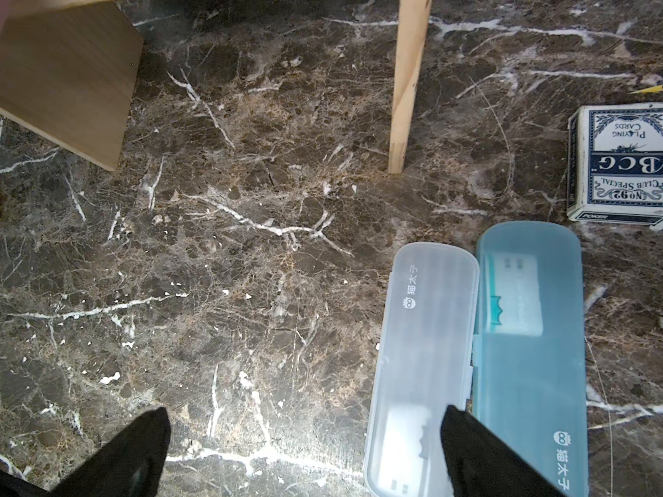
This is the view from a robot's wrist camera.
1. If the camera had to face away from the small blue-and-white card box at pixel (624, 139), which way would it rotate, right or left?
left
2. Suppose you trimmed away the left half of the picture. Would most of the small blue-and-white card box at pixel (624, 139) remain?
yes
